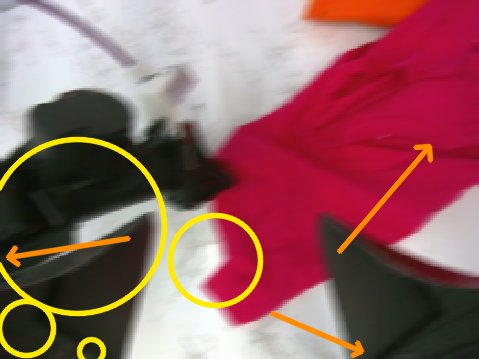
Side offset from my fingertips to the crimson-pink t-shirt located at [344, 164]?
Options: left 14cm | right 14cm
right 14cm

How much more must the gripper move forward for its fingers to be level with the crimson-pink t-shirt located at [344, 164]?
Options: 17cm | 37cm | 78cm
17cm

